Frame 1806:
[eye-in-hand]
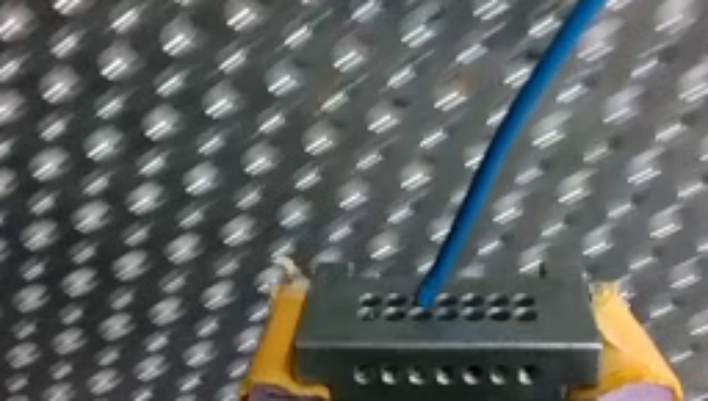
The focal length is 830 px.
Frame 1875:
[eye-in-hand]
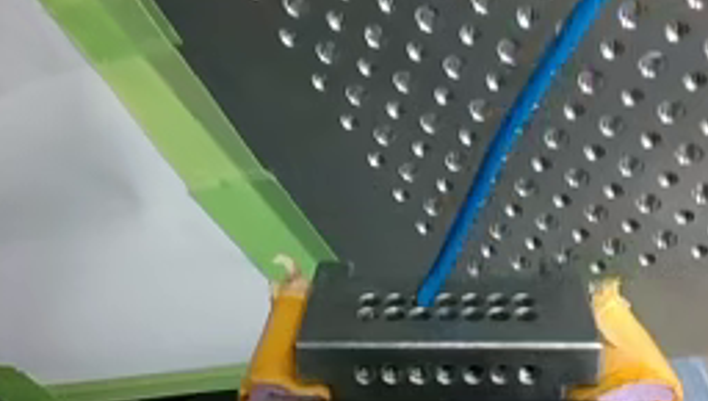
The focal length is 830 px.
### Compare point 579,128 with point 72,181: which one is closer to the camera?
point 579,128

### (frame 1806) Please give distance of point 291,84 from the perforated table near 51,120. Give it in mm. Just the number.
71

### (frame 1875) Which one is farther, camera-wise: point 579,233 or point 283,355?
point 579,233

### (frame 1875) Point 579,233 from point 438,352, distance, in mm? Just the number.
230

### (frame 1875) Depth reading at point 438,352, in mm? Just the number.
108

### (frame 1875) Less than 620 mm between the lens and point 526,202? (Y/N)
Y

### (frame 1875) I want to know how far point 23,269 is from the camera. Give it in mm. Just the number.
469

